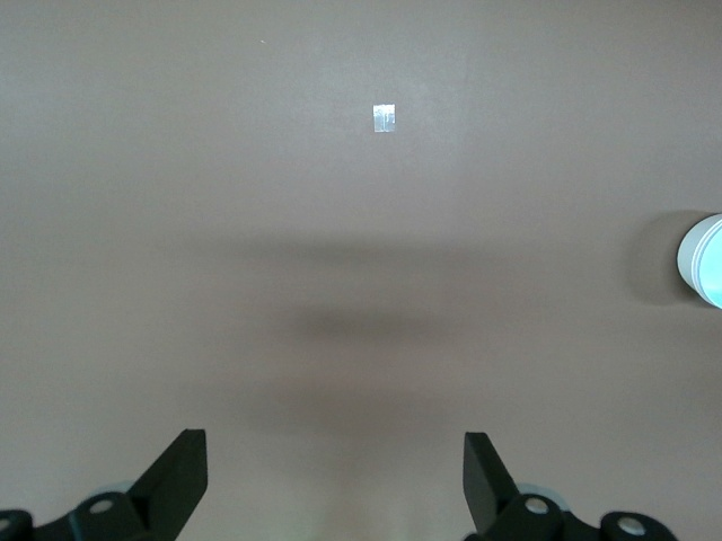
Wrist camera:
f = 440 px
Operator: Pixel [25, 25] closer than 110 centimeters to the lens? (yes/no)
Robot: Yes.
Operator: dist pixel [95, 463] to the bowl at [705, 262]?
Robot: 84.9 centimeters.
Operator: Please estimate how far pixel [484, 76] lies from pixel [25, 25].
Robot: 52.4 centimeters.
Operator: In terms of distance from the camera, does pixel [95, 463] exceed pixel [484, 76]? (yes/no)
Robot: Yes.
Operator: what is distance between pixel [633, 222] and pixel [210, 257]
Robot: 52.5 centimeters.
Operator: How far off is the bowl at [705, 262] from whoever took this picture?
Robot: 49.2 centimeters.
Operator: Give the depth of pixel [360, 160] relative to the camera.
Robot: 52.0 centimeters.
Operator: distance camera pixel [501, 142]
Robot: 50.9 centimeters.
